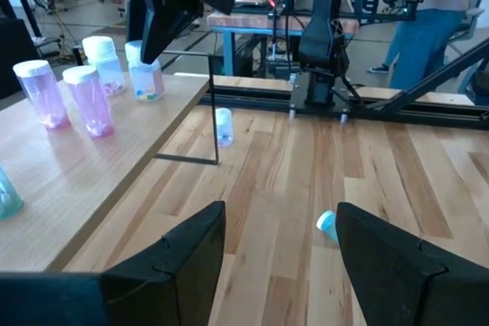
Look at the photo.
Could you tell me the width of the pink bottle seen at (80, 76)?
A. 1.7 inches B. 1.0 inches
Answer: B.
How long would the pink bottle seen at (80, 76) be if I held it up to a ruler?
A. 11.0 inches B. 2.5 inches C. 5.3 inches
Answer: B.
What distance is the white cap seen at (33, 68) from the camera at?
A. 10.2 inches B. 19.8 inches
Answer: A.
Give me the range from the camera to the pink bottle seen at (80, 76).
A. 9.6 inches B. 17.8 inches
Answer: A.
